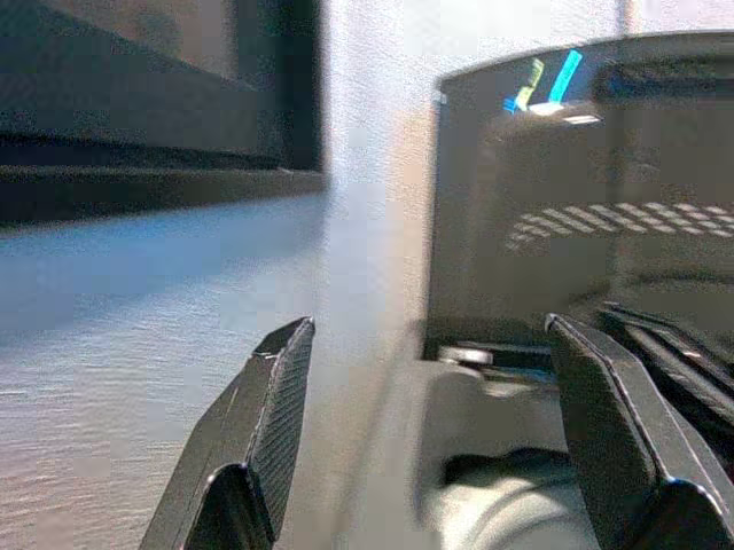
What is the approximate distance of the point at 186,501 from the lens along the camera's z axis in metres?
0.064

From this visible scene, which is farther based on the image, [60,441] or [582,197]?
[582,197]

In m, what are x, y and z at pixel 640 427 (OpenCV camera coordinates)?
(0.041, 0.024, 0.071)

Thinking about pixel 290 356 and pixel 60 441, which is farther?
pixel 60 441

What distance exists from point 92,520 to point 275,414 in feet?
0.817

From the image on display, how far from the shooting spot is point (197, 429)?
0.075 m

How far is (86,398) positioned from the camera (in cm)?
24.0

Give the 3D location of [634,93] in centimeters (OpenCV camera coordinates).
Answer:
(23.2, -15.8, 40.7)

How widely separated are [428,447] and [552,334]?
30.3 cm

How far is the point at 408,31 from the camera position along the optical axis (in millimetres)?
580

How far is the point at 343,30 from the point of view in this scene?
58.5 centimetres

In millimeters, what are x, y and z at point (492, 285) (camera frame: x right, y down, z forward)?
(118, 12, 452)

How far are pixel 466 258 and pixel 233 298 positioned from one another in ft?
0.717

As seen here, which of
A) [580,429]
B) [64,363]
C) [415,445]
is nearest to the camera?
[580,429]

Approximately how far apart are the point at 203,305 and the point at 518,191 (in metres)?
0.296

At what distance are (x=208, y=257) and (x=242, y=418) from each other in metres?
0.292

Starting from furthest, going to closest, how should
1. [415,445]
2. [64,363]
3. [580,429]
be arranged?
[415,445] > [64,363] > [580,429]

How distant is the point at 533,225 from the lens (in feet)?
1.437

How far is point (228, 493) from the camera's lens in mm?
67

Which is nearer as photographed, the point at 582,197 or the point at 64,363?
the point at 64,363

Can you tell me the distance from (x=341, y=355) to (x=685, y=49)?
52.1cm

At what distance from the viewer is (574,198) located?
42.8 cm

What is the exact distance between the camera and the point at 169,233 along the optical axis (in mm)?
294
